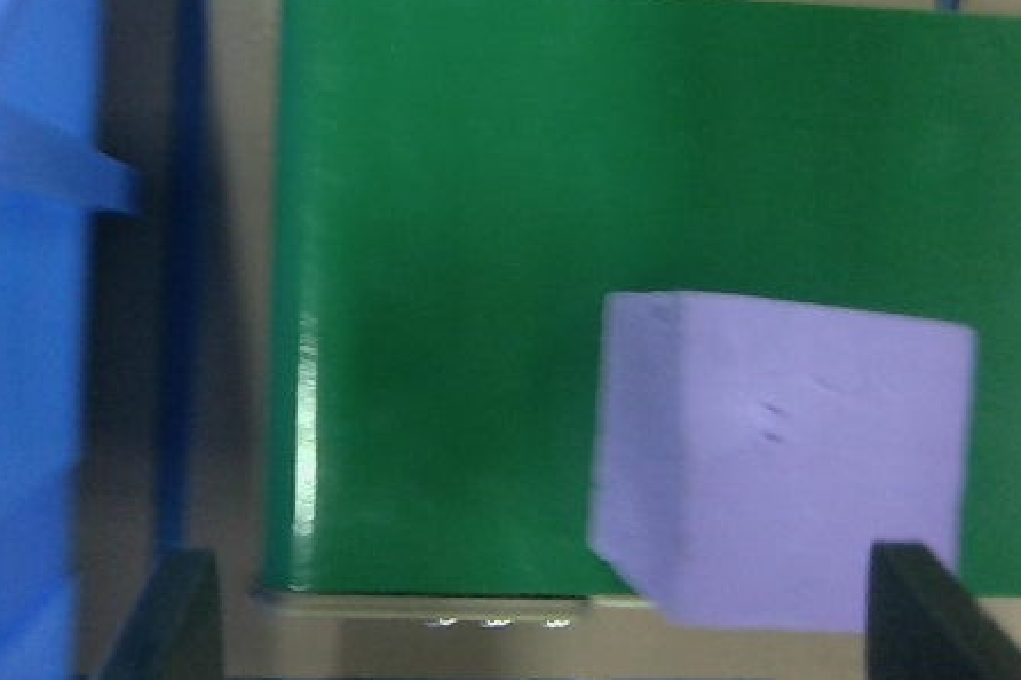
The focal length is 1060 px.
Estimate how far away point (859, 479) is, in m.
0.25
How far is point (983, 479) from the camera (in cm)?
28.5
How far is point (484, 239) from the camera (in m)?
0.28
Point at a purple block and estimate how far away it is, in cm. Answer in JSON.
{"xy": [717, 477], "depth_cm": 24.5}
